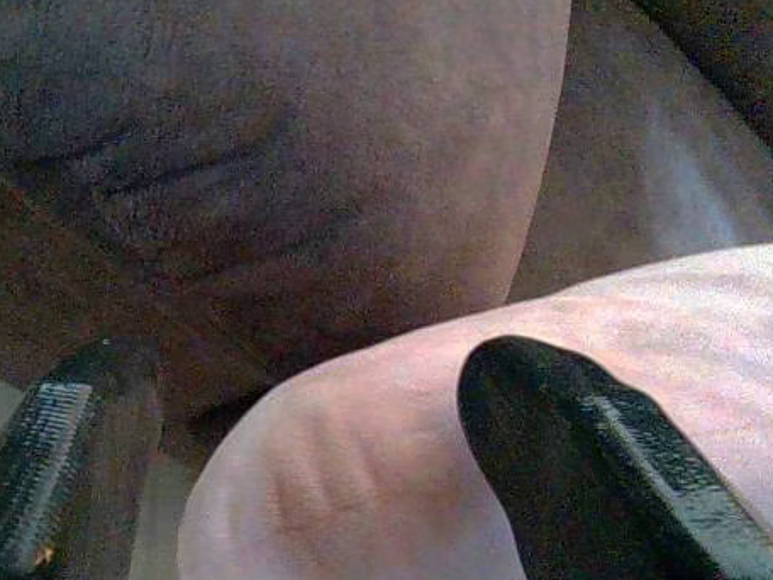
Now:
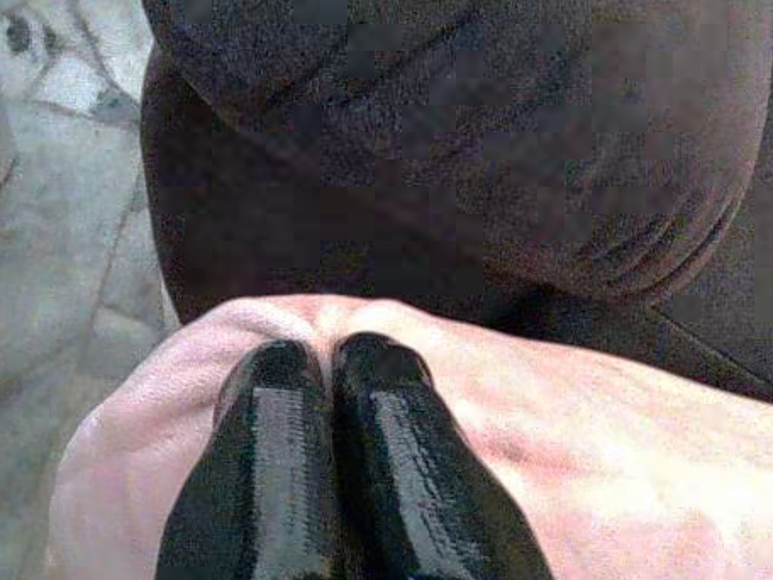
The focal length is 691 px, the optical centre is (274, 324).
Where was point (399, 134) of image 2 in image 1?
[162, 240]
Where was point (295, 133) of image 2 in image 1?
[54, 205]
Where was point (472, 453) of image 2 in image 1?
on the gripper
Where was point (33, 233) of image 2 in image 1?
out of view
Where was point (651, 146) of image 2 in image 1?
[401, 310]
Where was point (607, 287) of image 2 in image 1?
hidden
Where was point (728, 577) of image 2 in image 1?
out of view
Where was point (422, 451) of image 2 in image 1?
on the gripper
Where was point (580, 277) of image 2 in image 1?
hidden
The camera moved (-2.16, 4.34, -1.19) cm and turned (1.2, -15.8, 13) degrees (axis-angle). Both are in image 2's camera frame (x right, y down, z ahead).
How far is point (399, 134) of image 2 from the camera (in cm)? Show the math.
In image 1: (162, 240)
Lens distortion: small
With the camera's turn undone = (162, 240) rotated by (-1.2, 15.8, -13) degrees = (338, 261)
Disparity in y = 261 - 134 = 127 px
Pixels from centre = 261 - 324 = -63 px
Depth = (focal length * move down - pixels from centre * move ahead) / disparity = (691 * 4.34 - (-63) * (-1.19)) / 127 = (2998.94 - 74.97) / 127 = 2923.97 / 127 = 23.0 cm
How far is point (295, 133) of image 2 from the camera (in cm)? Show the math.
In image 1: (54, 205)
Lens distortion: small
With the camera's turn undone = (54, 205) rotated by (-1.2, 15.8, -13) degrees = (232, 254)
Disparity in y = 254 - 133 = 121 px
Pixels from centre = 254 - 324 = -70 px
Depth = (focal length * move down - pixels from centre * move ahead) / disparity = (691 * 4.34 - (-70) * (-1.19)) / 121 = (2998.94 - 83.3) / 121 = 2915.64 / 121 = 24.1 cm
